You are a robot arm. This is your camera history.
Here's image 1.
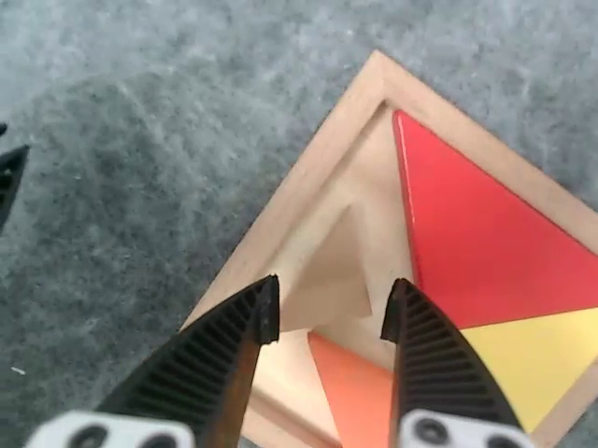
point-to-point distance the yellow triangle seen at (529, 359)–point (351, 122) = 9.2cm
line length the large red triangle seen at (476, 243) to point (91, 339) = 12.5cm
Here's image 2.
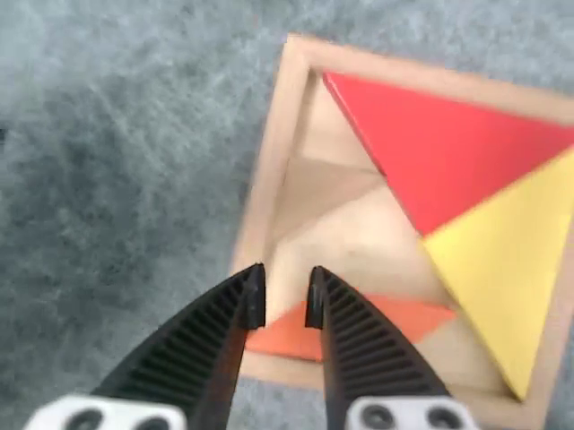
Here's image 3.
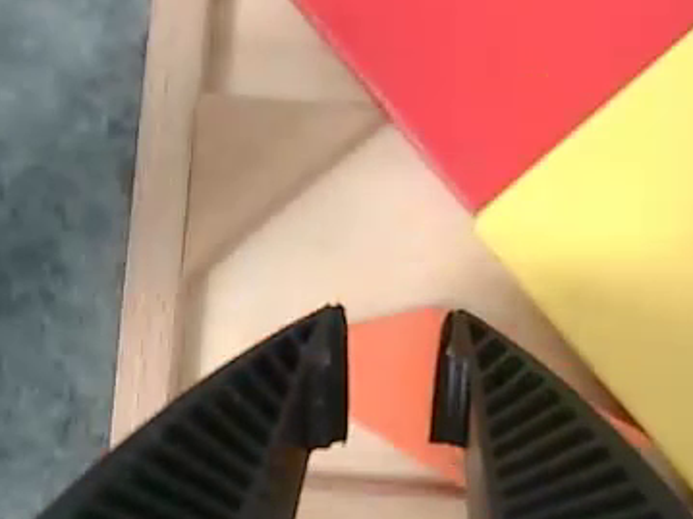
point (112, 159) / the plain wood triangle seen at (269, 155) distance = 3.0cm
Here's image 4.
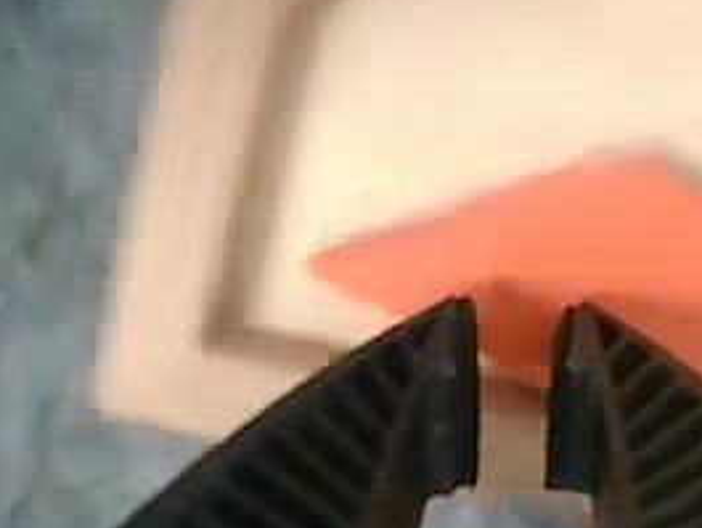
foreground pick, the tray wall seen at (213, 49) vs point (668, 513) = Point (668, 513)
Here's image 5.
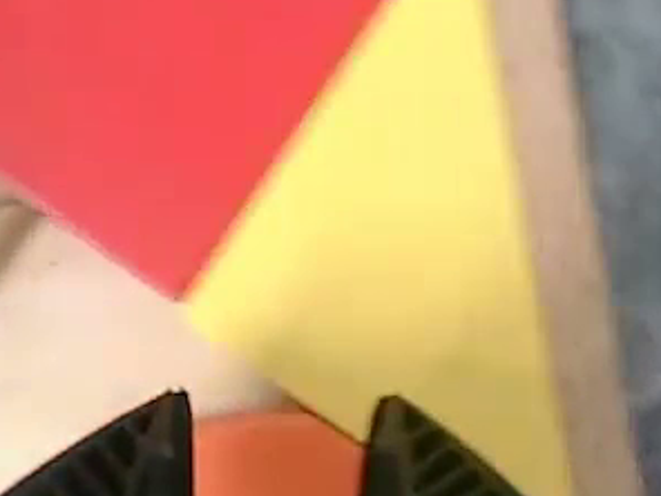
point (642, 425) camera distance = 15.0cm
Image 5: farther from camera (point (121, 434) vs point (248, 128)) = Point (248, 128)
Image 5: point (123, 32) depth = 13.6cm
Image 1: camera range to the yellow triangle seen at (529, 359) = 13.2cm
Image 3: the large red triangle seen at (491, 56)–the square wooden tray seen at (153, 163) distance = 6.7cm
